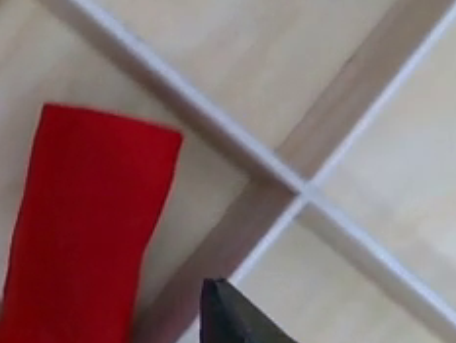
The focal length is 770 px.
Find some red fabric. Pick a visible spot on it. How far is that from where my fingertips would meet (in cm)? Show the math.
Where the fingertips would meet: at (84, 292), depth ≈ 14.9 cm
Red fabric: at (102, 167), depth ≈ 22.5 cm
Ahead = object depth - fingertip depth = 22.5 - 14.9 = 7.6 cm
Right of the fingertips ≈ 0.2 cm
Down from the fingertips ≈ -2.7 cm
Total distance = √(ahead² + right² + down²) = √(7.6² + 0.2² + (-2.7)²) = 8.1 cm
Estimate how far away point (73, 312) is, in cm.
22.4
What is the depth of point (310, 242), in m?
0.275
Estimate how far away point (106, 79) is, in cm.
25.8
